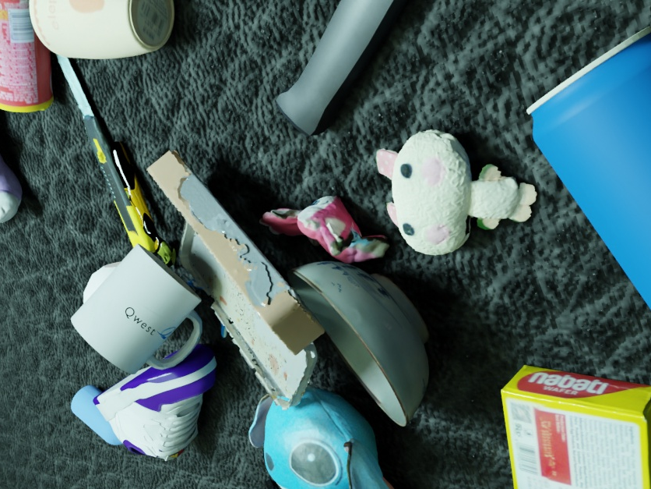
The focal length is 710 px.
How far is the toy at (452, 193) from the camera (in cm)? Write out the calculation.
Opposite edges: (404, 239), (533, 185)
True size parallel to the image plane: about 9.5 cm
Size in the image = sqrt((533 - 404)^2 + (239 - 185)^2) = 140 px
Distance = focal length * true size / size in the image = 710 * 9.5 / 140 = 48.2 cm
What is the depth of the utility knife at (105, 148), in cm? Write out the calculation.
Opposite edges: (66, 57), (153, 252)
True size parallel to the image plane: about 22.9 cm
Size in the image = sqrt((153 - 66)^2 + (252 - 57)^2) = 214 px
Distance = focal length * true size / size in the image = 710 * 22.9 / 214 = 76.0 cm
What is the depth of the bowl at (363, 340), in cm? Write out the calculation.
Opposite edges: (302, 265), (413, 416)
True size parallel to the image plane: about 14.3 cm
Size in the image = sqrt((413 - 302)^2 + (416 - 265)^2) = 187 px
Distance = focal length * true size / size in the image = 710 * 14.3 / 187 = 54.3 cm
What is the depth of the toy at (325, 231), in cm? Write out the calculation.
Opposite edges: (273, 209), (381, 257)
True size parallel to the image plane: about 9.4 cm
Size in the image = sqrt((381 - 273)^2 + (257 - 209)^2) = 118 px
Distance = focal length * true size / size in the image = 710 * 9.4 / 118 = 56.6 cm
